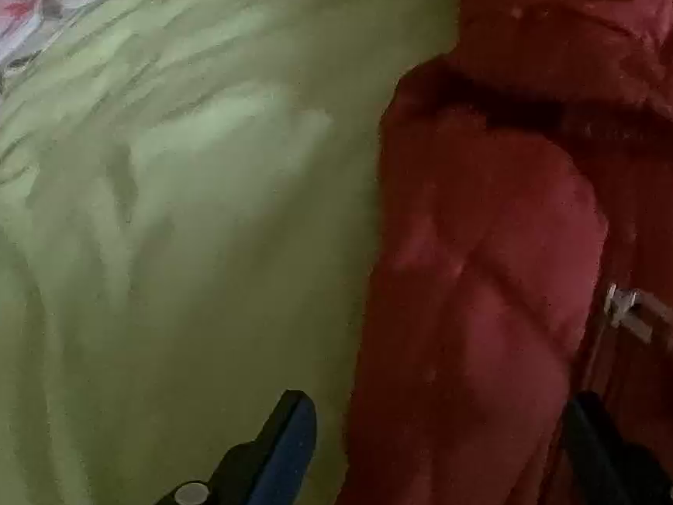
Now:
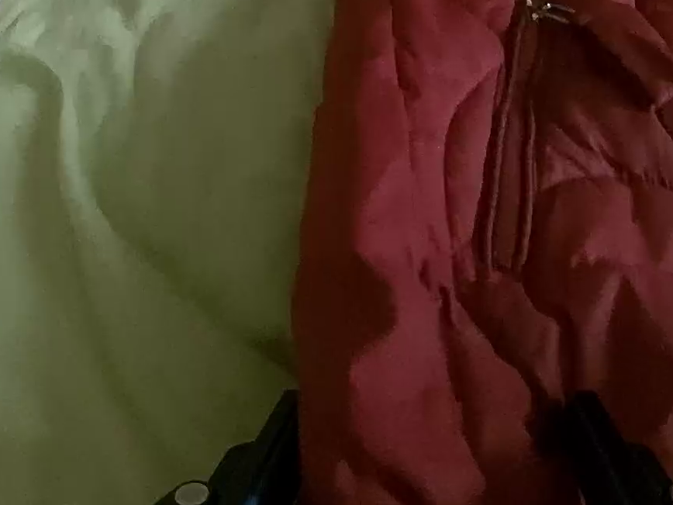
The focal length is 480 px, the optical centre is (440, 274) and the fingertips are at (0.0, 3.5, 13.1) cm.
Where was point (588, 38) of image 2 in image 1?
[670, 369]
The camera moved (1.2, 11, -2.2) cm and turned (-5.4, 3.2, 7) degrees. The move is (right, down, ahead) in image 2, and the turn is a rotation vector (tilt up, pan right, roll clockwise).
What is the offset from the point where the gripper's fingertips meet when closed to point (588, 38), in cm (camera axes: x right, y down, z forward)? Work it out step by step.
In image 1: (670, 369)
Lens distortion: too large to triangulate
Depth by eye ≈ 18.2 cm
Right of the camera ≈ 6.4 cm
Down from the camera ≈ -10.2 cm
Offset = (right, down, depth) - fingertips = (6.4, -10.2, 18.2) - (0.0, 3.5, 13.1) = (6.4, -13.7, 5.1) cm
Is that point where the fingertips would close? no
